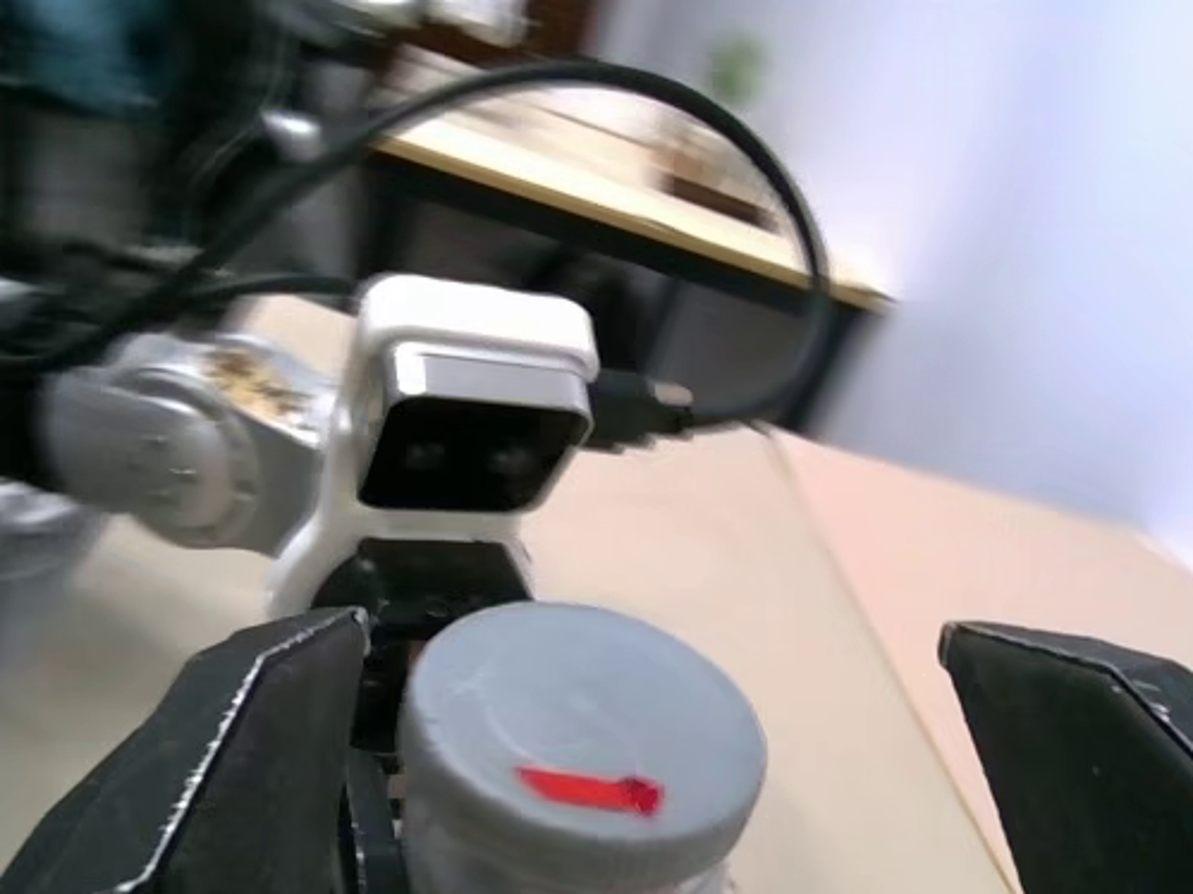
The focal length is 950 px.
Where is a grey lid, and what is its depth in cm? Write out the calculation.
Position in the image: (584, 692)
Edges: (404, 699), (757, 793)
Size in pixels = √((757 − 404)² + (793 − 699)²) = 365 px
Actual size ≈ 5.1 cm
Depth = focal length × actual size / size in pixels = 950 × 5.1 / 365 = 13.3 cm
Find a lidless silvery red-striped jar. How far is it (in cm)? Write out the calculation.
Position in the image: (584, 763)
Edges: (406, 784), (729, 850)
Size in pixels = √((729 − 406)² + (850 − 784)²) = 330 px
Actual size ≈ 4.6 cm
Depth = focal length × actual size / size in pixels = 950 × 4.6 / 330 = 13.2 cm
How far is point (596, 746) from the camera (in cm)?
13.3
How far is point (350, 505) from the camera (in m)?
0.207
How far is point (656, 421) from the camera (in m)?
0.224
